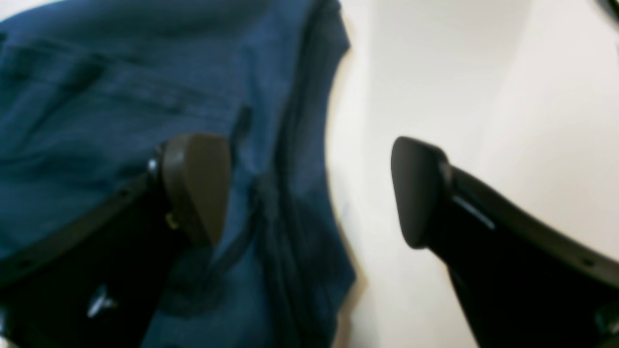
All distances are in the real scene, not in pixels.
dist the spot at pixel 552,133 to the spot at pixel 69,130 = 10 inches
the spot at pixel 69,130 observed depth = 4 inches
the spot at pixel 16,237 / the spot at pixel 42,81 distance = 3 inches
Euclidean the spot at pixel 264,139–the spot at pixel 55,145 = 4 inches
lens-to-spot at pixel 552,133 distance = 6 inches
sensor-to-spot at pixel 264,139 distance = 6 inches
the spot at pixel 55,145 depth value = 4 inches
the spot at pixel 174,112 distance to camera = 5 inches
